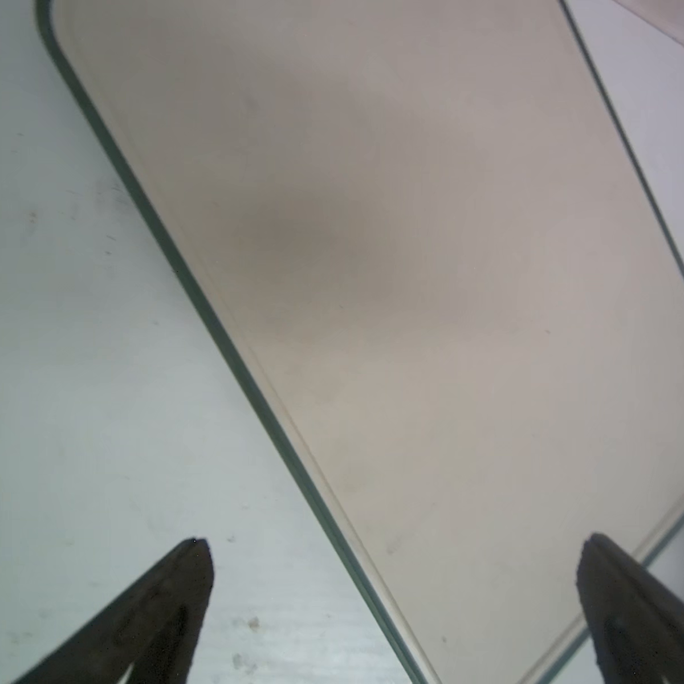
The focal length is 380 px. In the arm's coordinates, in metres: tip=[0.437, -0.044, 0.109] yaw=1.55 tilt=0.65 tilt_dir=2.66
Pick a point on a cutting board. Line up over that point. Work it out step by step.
Cutting board: pixel (378, 169)
Where the gripper would land: (334, 468)
Offset right in the picture ≈ 0.022 m
Offset up in the picture ≈ 0.147 m
Picture right, in the arm's axes = (cos(yaw), sin(yaw)) = (cos(1.55), sin(1.55)) = (0.021, 1.000)
Picture up, in the arm's axes = (-sin(yaw), cos(yaw)) = (-1.000, 0.021)
Move = offset right × picture right + offset up × picture up = 0.022 × (0.021, 1.000) + 0.147 × (-1.000, 0.021) = (-0.147, 0.025) m
Goal = tip + move = (0.437, -0.044) + (-0.147, 0.025) = (0.290, -0.019) m
Distance to move = √((-0.147)² + 0.025²) = 0.149 m
Lined up already (within 0.02 m)? 0.149 ≥ 0.02, so no
